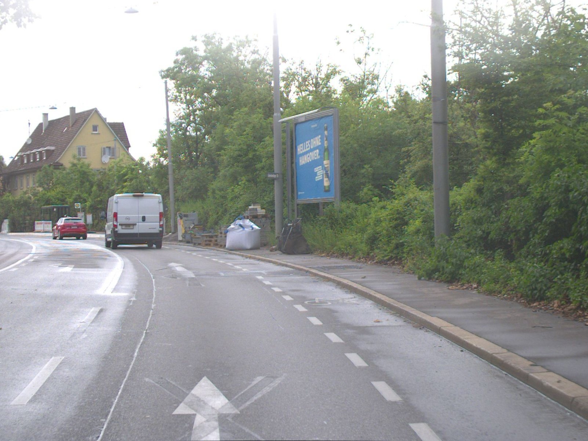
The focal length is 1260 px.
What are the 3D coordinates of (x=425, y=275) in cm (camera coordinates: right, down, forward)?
(245, 101, 2352)

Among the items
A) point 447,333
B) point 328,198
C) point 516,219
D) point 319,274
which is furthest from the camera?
point 328,198

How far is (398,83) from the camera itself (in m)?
45.3

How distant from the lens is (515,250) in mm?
20020

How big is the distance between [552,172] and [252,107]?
55.2 meters

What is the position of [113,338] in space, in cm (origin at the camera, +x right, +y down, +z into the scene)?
(-205, 133, 1421)

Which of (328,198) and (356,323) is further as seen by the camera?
(328,198)

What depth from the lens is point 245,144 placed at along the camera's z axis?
199 feet

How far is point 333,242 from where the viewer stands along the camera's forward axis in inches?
1418

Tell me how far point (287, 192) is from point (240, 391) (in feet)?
107

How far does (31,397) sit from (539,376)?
411 centimetres

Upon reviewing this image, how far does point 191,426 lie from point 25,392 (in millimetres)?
2247

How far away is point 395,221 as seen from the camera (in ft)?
93.9

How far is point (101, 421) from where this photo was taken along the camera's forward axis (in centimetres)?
892

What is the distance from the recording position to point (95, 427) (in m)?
8.60

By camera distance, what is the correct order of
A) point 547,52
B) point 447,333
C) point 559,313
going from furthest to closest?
point 547,52
point 559,313
point 447,333

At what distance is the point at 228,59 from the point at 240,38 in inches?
58.3

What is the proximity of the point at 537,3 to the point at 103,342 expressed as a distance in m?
14.0

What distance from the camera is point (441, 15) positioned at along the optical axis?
22.4 metres

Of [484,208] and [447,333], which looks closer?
[447,333]

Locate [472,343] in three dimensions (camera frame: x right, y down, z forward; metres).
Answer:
(1.83, 1.25, 12.93)

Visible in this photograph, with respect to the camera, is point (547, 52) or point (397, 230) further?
point (397, 230)

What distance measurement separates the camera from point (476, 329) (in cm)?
1387
